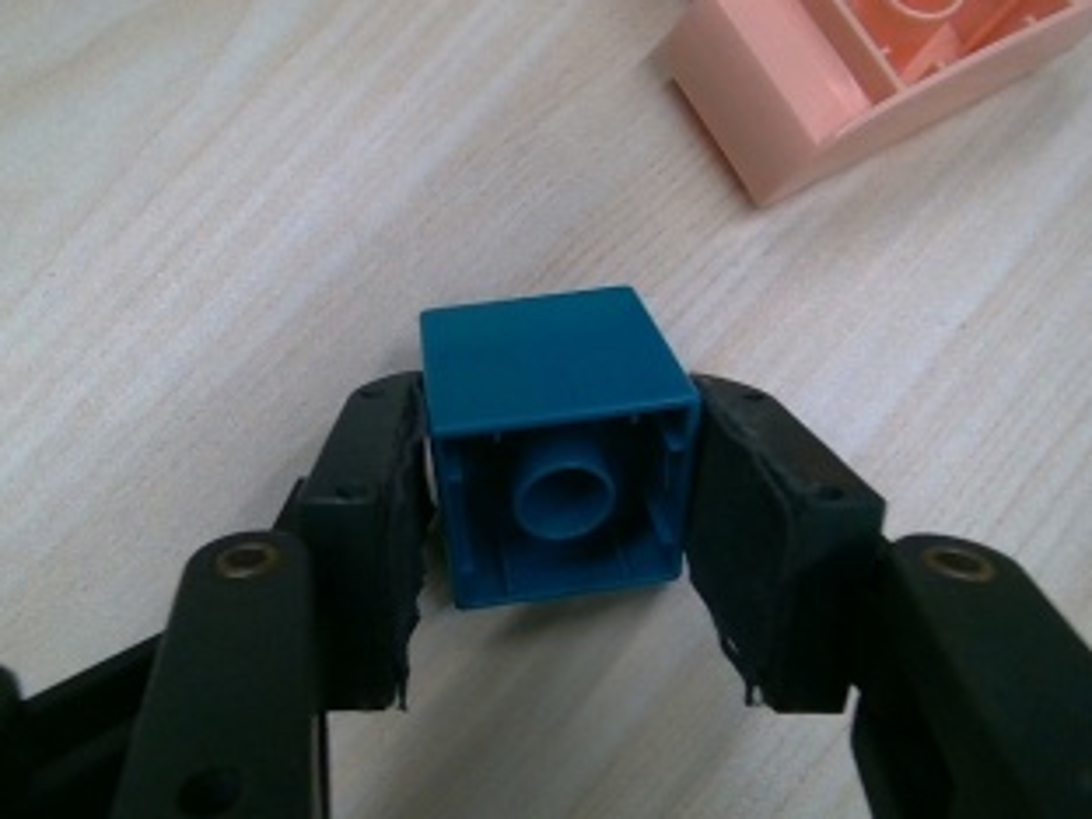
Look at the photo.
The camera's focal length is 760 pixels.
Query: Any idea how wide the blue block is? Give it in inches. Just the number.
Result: 1.1
